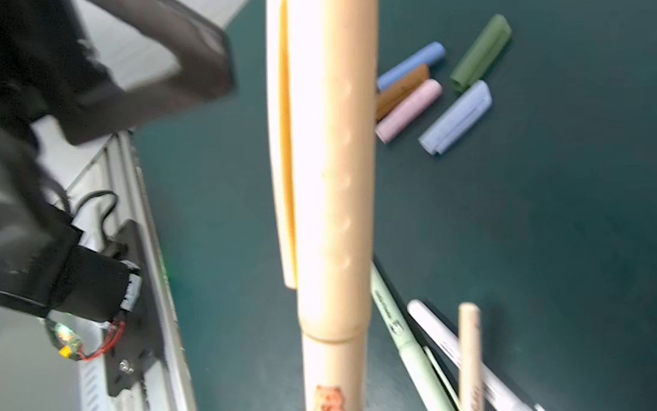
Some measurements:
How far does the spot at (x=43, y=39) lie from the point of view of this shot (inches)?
4.8 in.
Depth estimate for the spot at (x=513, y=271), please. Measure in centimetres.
23.0 cm.
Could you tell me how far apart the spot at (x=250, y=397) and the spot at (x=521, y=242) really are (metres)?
0.214 m.
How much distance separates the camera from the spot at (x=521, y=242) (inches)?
9.3 in.
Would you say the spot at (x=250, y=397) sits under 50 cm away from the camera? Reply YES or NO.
YES.
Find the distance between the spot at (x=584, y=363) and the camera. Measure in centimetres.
19.1 cm.
